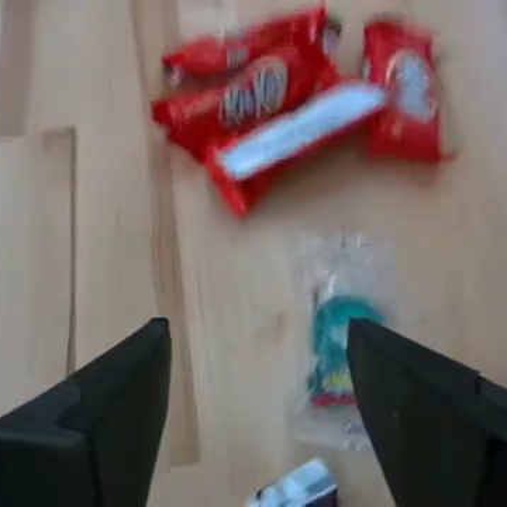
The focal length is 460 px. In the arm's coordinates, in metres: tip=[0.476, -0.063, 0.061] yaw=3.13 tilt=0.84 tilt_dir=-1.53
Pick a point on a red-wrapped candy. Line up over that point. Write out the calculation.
Red-wrapped candy: pixel (213, 113)
Going straight down, the gripper lands at: (258, 391)
Gap right in the picture ≈ -0.014 m
Gap up in the picture ≈ 0.108 m
Picture right, in the arm's axes = (cos(yaw), sin(yaw)) = (cos(3.13), sin(3.13)) = (-1.000, 0.012)
Picture up, in the arm's axes = (-sin(yaw), cos(yaw)) = (-0.012, -1.000)
Move = gap right × picture right + gap up × picture up = -0.014 × (-1.000, 0.012) + 0.108 × (-0.012, -1.000) = (0.013, -0.108) m
New position = tip + move = (0.476, -0.063) + (0.013, -0.108) = (0.489, -0.171) m
Distance to move = √(0.013² + (-0.108)²) = 0.109 m
Lined up already (within 0.02 m)? 0.109 ≥ 0.02, so no
